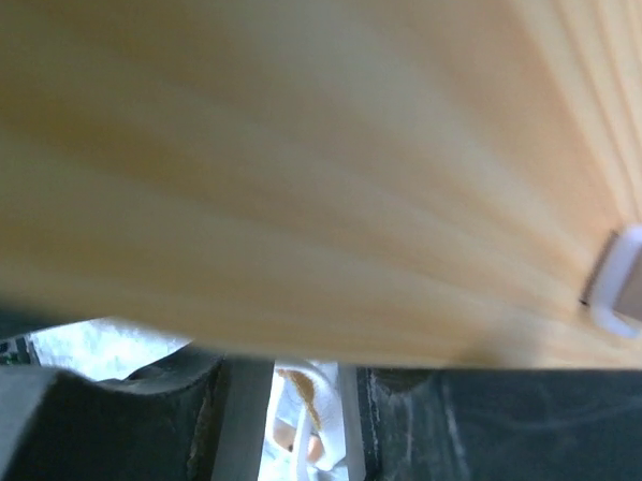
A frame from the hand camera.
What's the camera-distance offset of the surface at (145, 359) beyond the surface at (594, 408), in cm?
26.8 cm
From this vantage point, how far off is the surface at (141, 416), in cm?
4.7 cm
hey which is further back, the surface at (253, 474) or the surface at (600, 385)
the surface at (253, 474)
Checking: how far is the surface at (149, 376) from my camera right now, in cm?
7.1 cm
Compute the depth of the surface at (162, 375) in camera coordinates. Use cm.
7.1 cm
